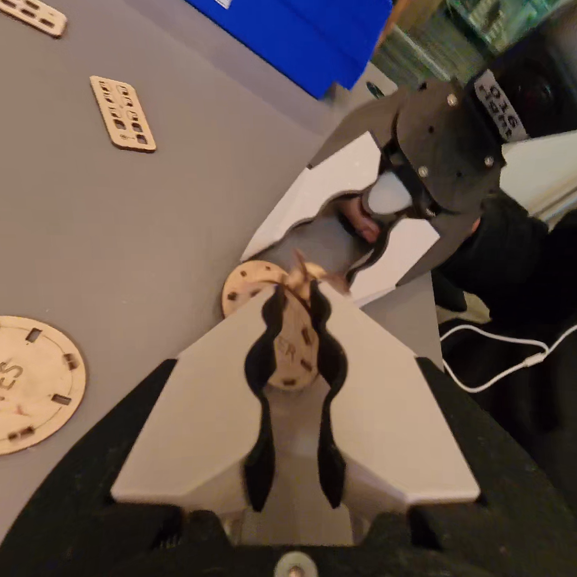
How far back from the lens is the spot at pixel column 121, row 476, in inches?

roughly 2.5 inches

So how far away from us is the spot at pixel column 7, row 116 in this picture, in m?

roughly 0.199 metres

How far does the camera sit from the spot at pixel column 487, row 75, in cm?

roughly 19.1 centimetres

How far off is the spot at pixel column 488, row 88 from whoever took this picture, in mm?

roughly 196 millimetres

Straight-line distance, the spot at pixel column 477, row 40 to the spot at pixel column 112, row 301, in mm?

roughly 6181 millimetres

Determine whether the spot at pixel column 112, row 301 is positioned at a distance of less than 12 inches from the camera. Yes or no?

yes

